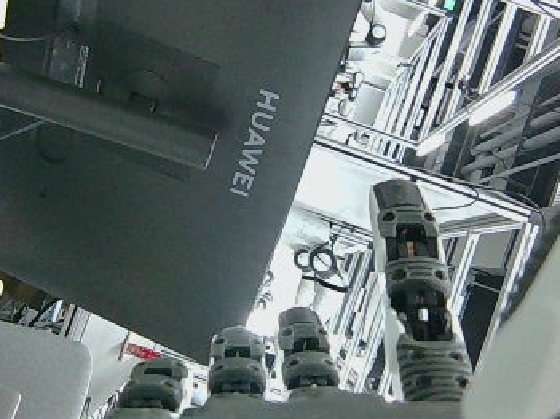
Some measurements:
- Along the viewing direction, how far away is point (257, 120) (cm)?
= 66.5
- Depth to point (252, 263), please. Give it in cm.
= 71.8
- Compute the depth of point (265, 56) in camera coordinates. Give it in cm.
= 64.4
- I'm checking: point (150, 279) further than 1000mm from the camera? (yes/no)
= no
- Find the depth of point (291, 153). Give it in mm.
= 670
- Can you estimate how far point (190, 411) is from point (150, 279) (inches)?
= 26.3
